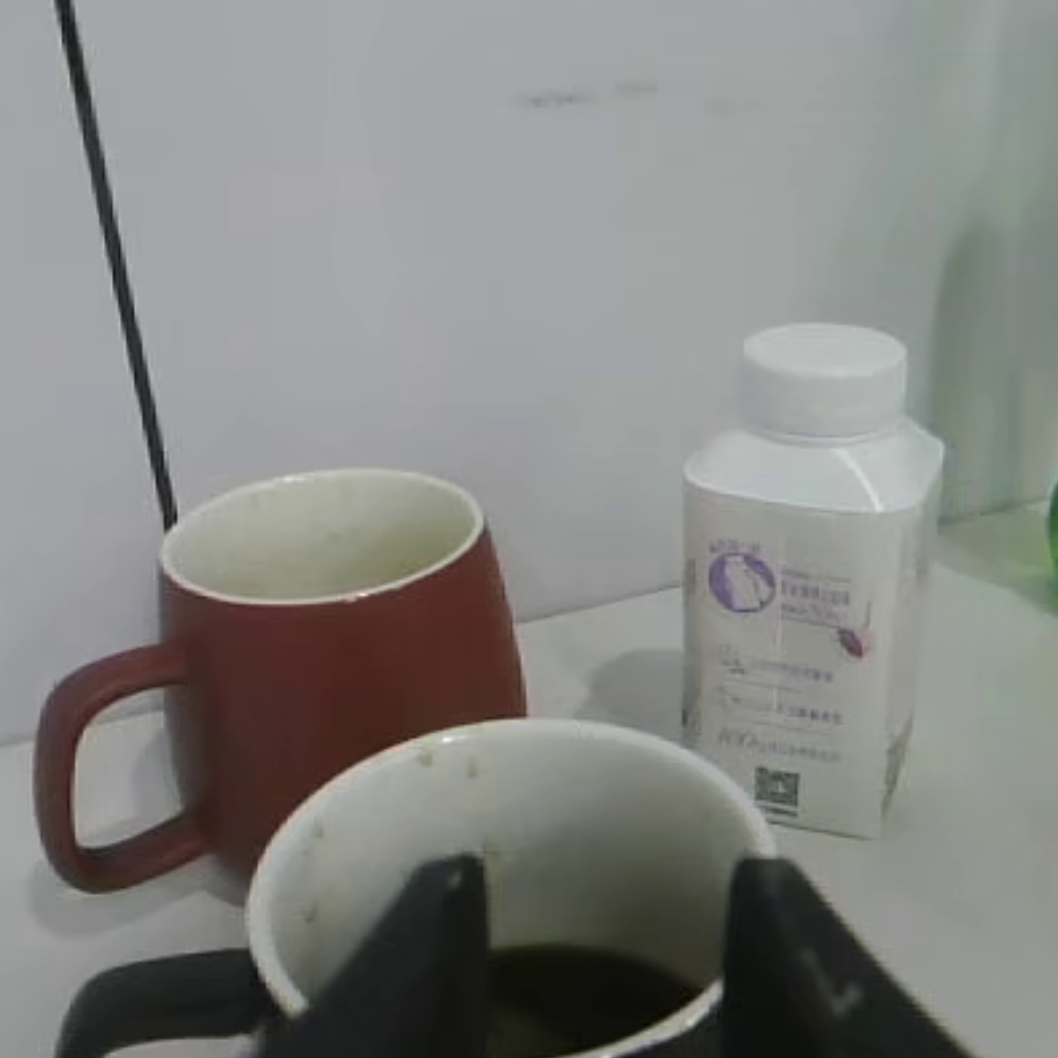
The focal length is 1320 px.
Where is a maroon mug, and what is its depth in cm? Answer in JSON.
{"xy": [337, 618], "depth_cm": 29.0}
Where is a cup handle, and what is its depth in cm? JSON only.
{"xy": [116, 866], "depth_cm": 30.9}
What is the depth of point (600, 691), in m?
0.406
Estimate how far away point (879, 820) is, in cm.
33.3
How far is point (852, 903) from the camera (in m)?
0.315
